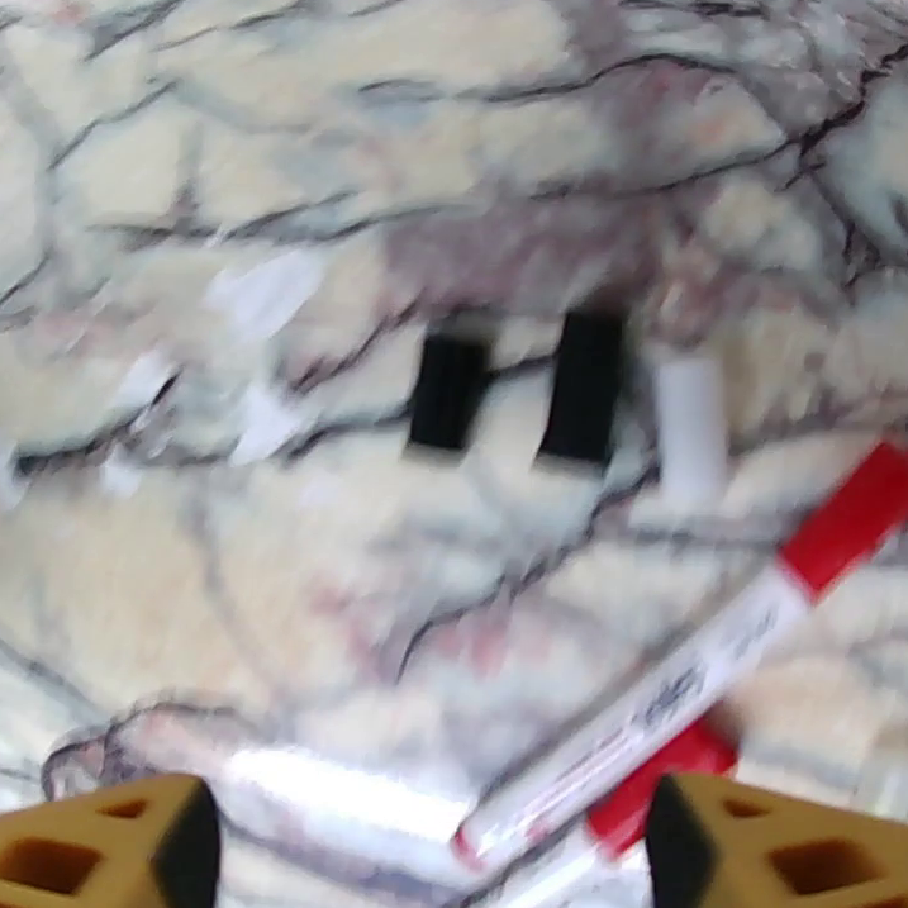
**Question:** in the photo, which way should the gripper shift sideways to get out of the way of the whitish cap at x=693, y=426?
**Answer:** Left

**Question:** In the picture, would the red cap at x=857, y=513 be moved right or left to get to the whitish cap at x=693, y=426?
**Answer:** Left

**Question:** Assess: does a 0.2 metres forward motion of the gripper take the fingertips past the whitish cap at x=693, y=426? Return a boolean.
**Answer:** True

